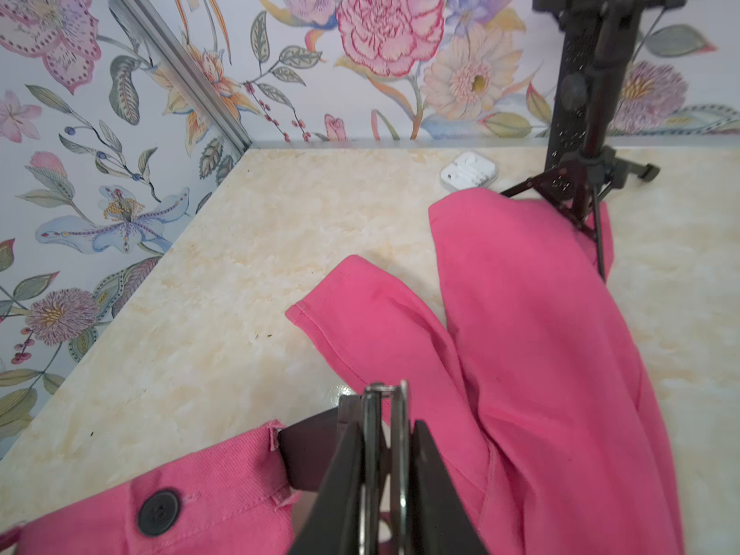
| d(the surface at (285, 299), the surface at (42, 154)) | 0.442 meters |
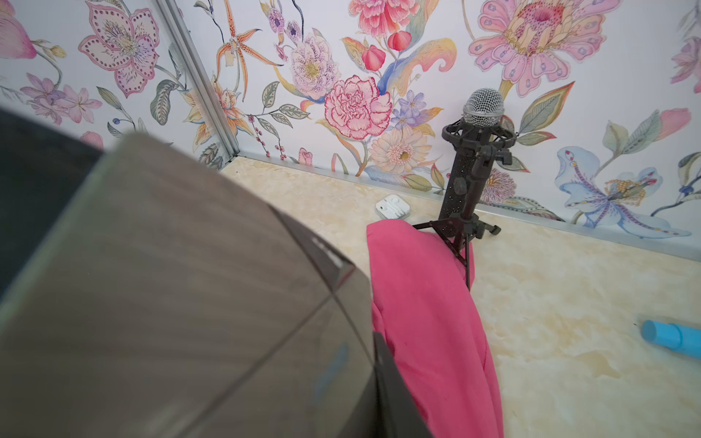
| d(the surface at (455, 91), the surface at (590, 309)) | 0.365 meters |
